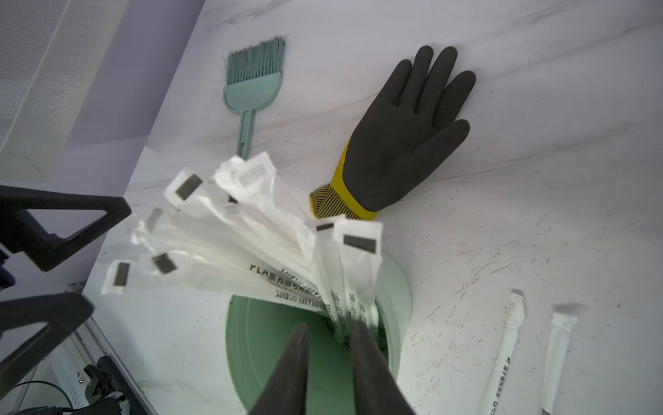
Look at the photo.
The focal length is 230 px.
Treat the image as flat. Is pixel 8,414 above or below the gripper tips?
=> Below
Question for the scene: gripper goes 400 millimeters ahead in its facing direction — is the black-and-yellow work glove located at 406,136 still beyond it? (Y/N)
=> N
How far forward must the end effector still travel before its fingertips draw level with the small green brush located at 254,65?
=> 0.388 meters
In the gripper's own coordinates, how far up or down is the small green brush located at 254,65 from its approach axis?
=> 0.106 meters up
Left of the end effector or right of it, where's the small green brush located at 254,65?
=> Left
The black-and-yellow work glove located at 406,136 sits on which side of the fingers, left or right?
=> Right
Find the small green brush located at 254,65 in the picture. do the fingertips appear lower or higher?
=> Lower
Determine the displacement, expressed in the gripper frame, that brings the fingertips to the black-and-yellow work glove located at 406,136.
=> 0.087 meters to the right / 0.033 meters up / 0.205 meters forward
